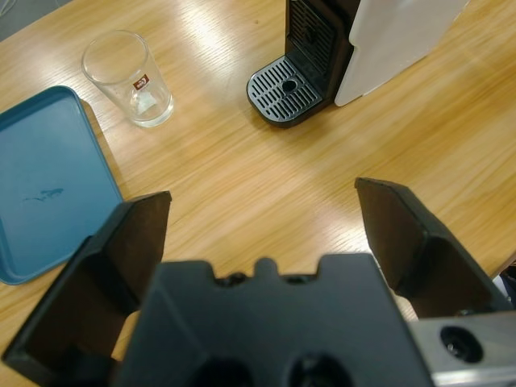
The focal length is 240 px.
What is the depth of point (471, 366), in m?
0.041
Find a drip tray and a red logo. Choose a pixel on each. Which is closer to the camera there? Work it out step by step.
Drip tray: at (280, 92), depth ≈ 30.5 cm
Red logo: at (140, 84), depth ≈ 25.6 cm
Comparison: 25.6 < 30.5
Closer to the camera: red logo
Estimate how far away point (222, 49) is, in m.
0.351
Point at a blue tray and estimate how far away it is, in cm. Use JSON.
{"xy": [60, 193], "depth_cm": 30.4}
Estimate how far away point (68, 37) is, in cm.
36.1
